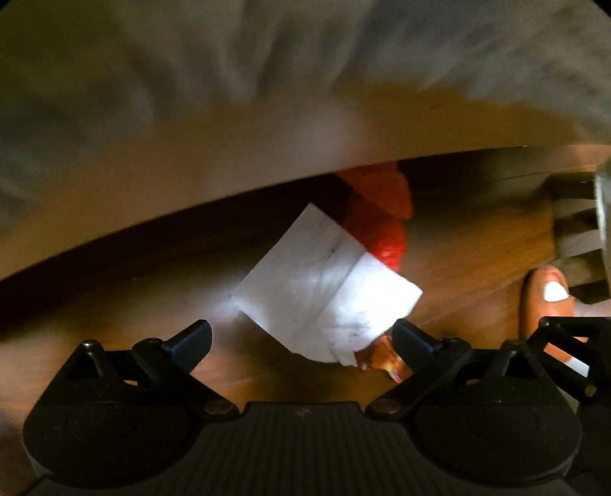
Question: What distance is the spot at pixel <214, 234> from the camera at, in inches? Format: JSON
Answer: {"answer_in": 10.5}

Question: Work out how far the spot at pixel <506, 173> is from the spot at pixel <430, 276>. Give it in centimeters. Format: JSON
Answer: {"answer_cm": 21.0}

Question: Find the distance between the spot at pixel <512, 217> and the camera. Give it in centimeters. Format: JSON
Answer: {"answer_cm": 31.9}

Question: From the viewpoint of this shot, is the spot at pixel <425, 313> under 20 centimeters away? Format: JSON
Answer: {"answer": false}

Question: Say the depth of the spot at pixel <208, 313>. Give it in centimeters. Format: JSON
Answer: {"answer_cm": 26.0}

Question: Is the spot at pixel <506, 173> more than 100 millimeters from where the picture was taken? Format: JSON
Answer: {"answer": true}

